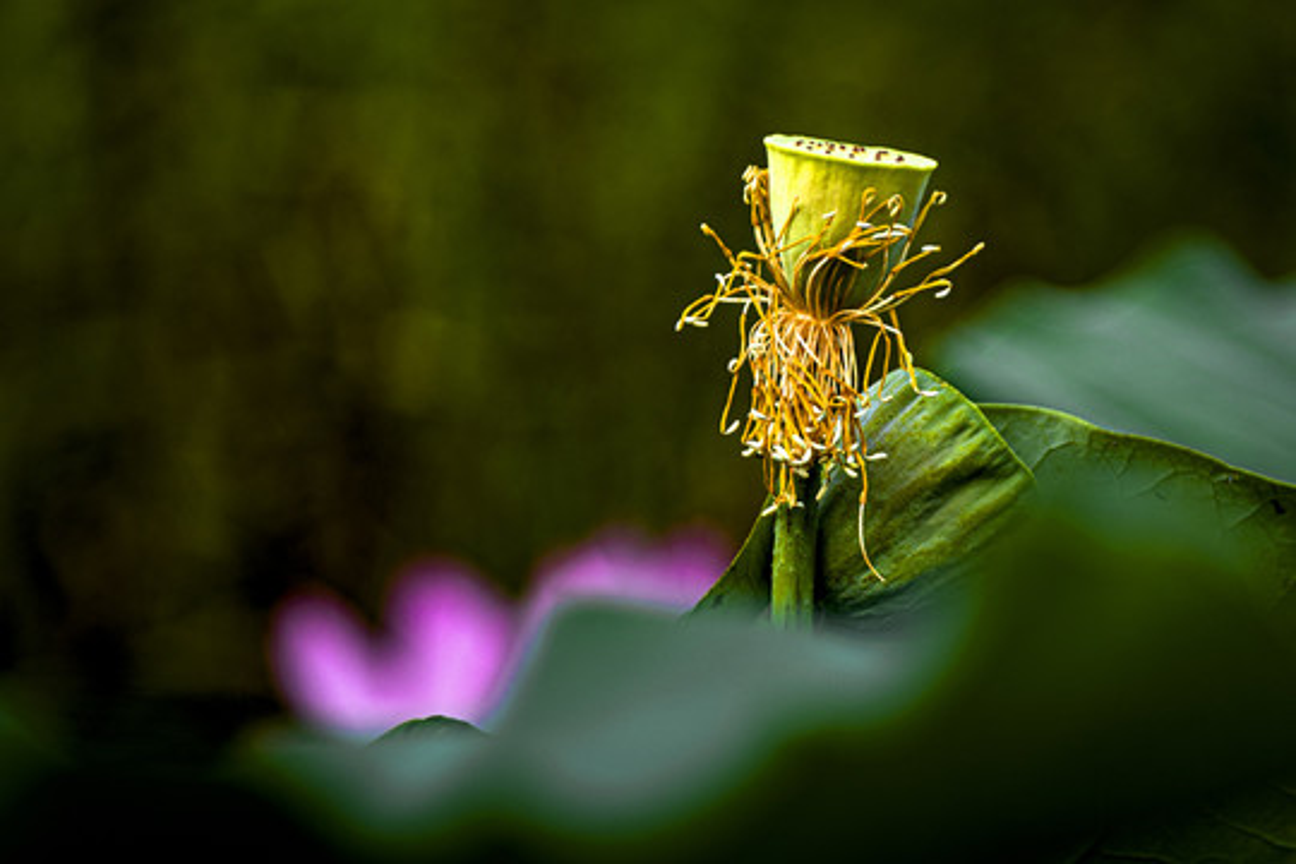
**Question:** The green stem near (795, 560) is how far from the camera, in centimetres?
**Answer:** 44.7

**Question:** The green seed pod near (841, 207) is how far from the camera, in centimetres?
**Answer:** 43.0

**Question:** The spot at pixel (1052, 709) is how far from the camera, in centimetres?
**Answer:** 26.3

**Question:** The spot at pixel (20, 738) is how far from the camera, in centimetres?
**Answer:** 26.8

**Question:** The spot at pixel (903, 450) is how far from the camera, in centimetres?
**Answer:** 45.3

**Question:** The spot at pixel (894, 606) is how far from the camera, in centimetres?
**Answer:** 43.3

